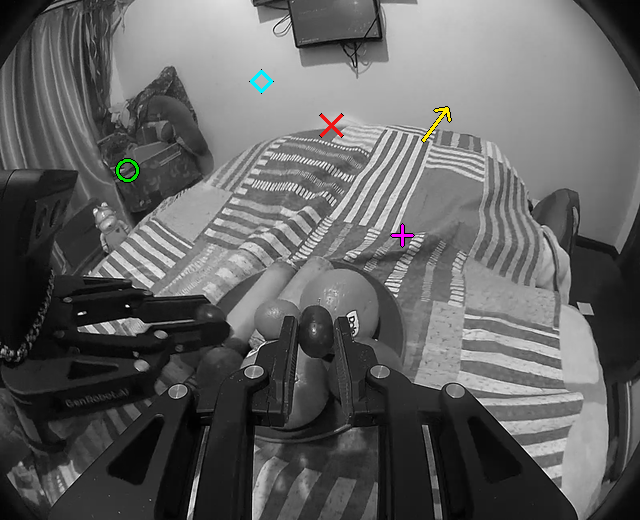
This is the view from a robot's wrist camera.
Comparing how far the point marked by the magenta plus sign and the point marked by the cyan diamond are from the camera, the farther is the point marked by the cyan diamond.
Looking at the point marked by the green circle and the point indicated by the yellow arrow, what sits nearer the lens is the point indicated by the yellow arrow.
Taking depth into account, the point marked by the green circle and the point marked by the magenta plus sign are 154 cm apart.
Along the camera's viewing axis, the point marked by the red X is 108 cm out.
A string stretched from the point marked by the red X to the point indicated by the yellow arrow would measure 58 cm.
